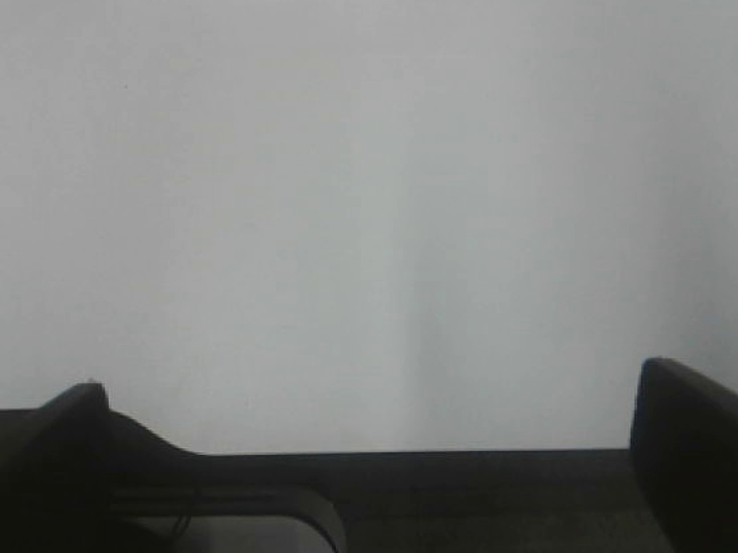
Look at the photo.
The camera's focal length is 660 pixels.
1. Not the pixel distance, the real one: how far is the spot at (372, 52) from the spot at (420, 252)?
I get 10.8 cm.
2. What is the distance between the camera and the spot at (341, 248)?
Looks like 33.6 cm.
3. How far back from the lens is the spot at (485, 105)?
Roughly 33.8 cm from the viewpoint.
4. How far do you reckon the spot at (348, 206) is from the spot at (341, 248)?
Roughly 2.2 cm in a straight line.
5. How far off is the spot at (485, 105) from the spot at (449, 64)?
It comes to 2.8 cm.
